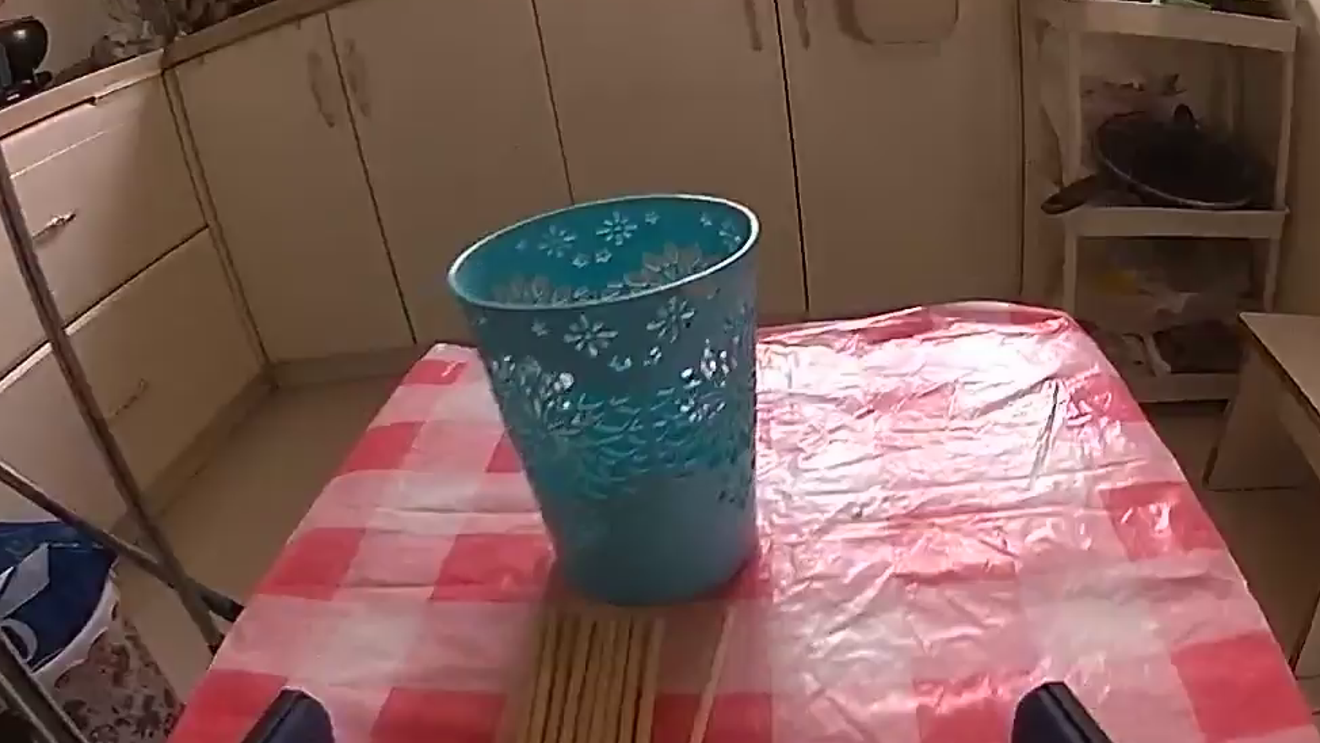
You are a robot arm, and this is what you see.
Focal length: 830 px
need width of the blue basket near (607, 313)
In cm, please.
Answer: The blue basket near (607, 313): about 10.8 cm.
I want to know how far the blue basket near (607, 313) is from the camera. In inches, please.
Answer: Roughly 11.4 in from the viewpoint.
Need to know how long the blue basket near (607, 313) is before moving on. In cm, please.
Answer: Roughly 19.4 cm.
